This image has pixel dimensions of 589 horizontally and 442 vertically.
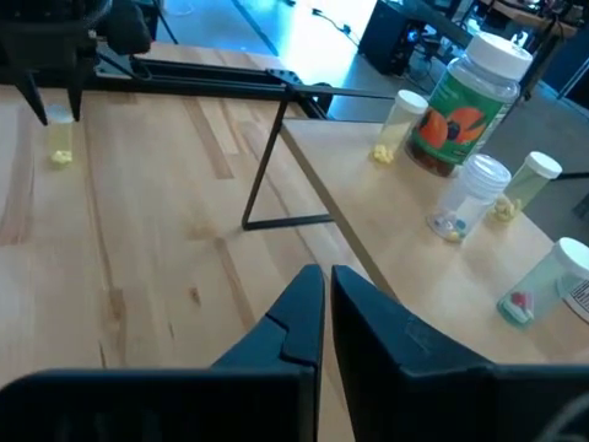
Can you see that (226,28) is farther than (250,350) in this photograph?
Yes

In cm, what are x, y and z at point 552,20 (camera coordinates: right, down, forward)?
(185.6, -144.0, 281.0)

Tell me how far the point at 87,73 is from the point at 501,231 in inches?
16.04

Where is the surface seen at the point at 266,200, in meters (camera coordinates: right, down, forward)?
(-0.034, -0.025, 0.498)

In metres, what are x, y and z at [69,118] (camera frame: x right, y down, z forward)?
(-0.232, -0.106, 0.410)

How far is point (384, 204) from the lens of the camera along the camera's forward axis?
0.31m

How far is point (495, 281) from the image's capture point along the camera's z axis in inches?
11.09

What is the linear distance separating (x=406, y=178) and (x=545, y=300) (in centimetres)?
14.8

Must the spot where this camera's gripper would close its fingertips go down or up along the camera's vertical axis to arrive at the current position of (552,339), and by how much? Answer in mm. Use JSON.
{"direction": "down", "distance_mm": 59}

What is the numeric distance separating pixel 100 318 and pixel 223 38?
3021 millimetres

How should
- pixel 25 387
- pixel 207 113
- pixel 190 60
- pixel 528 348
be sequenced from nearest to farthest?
pixel 25 387 < pixel 528 348 < pixel 207 113 < pixel 190 60

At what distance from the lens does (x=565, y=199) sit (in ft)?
8.79

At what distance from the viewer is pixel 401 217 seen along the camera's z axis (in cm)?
30.3

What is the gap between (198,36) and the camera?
2.86 m

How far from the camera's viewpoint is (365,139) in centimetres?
37.6

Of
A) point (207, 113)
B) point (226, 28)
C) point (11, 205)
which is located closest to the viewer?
point (11, 205)

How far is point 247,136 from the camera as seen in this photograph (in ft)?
1.93

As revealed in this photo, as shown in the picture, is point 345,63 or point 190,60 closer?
point 190,60

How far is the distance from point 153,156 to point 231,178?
0.10 m

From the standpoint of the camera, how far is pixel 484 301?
0.26 meters

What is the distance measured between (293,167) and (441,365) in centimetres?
51.9

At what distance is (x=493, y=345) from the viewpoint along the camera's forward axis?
0.782ft

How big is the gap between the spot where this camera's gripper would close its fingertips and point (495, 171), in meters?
0.21

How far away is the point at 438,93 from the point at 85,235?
351mm

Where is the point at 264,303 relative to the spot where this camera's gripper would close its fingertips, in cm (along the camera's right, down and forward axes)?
(-4.0, 6.2, 28.0)

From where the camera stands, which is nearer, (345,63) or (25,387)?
(25,387)

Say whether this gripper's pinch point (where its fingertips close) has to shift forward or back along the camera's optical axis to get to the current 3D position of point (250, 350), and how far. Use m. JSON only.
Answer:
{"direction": "back", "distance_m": 0.046}
